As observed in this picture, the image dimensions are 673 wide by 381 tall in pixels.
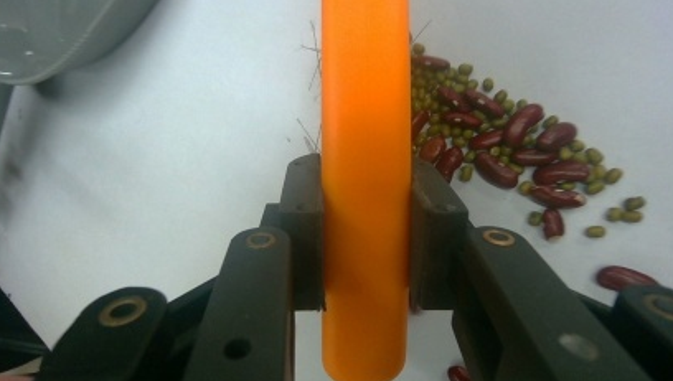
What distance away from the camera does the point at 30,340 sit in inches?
10.14

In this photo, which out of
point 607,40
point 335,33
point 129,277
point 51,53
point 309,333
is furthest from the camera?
point 51,53

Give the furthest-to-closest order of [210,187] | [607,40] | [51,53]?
[51,53] → [210,187] → [607,40]

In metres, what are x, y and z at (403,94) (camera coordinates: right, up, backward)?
(0.014, 0.020, -0.077)

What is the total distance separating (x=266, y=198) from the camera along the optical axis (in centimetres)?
17.6

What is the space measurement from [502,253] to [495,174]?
0.07 meters

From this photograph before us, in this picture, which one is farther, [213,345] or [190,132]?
[190,132]

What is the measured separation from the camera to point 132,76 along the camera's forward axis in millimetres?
215

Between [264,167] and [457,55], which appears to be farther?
[264,167]

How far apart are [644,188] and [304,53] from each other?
14.2 centimetres

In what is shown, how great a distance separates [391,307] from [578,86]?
0.348ft

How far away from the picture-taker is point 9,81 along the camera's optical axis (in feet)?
0.69

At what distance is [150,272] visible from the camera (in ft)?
0.68

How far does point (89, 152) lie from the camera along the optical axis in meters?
0.23

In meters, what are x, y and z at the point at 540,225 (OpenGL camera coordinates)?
(0.074, -0.013, -0.130)

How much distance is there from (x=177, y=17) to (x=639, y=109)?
22.0 centimetres

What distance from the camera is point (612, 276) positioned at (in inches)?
4.69

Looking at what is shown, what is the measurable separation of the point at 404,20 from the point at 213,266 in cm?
15.6

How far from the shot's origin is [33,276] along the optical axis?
0.825ft

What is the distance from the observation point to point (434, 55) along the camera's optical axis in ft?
0.48

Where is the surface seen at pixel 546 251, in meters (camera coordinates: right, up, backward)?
(0.075, -0.022, -0.129)

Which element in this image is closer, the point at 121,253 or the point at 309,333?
the point at 309,333

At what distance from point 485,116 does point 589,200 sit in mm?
46
